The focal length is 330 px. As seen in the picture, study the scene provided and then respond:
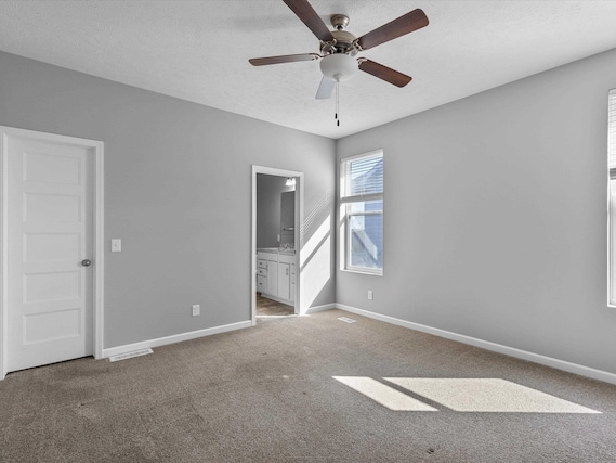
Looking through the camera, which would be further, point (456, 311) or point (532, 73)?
point (456, 311)

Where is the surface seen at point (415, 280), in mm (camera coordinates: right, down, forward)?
(1373, 621, 4203)

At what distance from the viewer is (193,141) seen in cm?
390

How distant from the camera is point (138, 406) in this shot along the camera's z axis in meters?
2.44

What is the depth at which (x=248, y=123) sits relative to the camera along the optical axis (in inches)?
171

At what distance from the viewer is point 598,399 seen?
2.39m

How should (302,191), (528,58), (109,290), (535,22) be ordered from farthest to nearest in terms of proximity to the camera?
(302,191) → (109,290) → (528,58) → (535,22)

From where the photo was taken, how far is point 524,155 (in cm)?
317

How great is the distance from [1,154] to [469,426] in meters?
4.13

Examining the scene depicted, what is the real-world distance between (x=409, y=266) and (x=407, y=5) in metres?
2.92

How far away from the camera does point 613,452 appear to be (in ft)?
5.98

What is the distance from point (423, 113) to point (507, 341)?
2755mm

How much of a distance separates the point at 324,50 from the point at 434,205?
2399 millimetres

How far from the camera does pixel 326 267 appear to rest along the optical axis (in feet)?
17.3

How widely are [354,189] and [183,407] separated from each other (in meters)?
3.68

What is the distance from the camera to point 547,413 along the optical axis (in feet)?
7.32

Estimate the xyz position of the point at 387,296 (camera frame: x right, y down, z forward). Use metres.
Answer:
(1.09, 0.89, 4.55)

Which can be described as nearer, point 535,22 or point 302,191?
point 535,22

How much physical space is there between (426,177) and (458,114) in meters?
0.78

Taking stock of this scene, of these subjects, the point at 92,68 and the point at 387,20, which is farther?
the point at 92,68

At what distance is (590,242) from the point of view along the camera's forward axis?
2.77 meters

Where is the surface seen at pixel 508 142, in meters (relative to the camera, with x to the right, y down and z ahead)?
(2.03, -0.90, 3.29)

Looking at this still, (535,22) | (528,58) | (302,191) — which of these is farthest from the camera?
(302,191)
